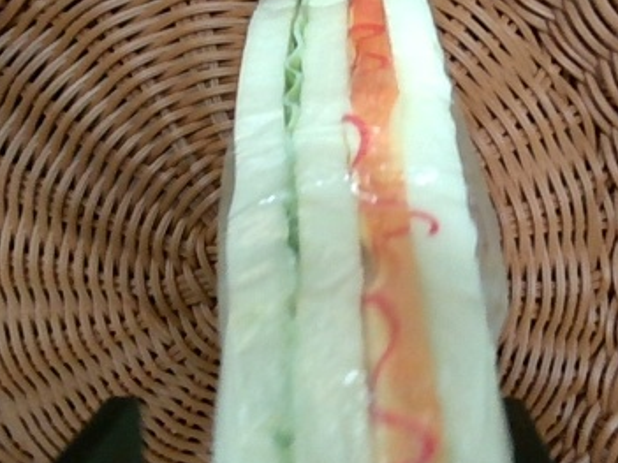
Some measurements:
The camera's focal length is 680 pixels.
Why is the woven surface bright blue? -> The woven surface is brown, not bright blue.
depth of the sandwich @ (349, 296)
I need it in m. -> around 0.123m
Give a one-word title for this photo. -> Lunch
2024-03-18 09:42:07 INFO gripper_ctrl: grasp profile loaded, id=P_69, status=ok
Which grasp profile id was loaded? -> P_69
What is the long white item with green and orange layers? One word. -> Sandwich
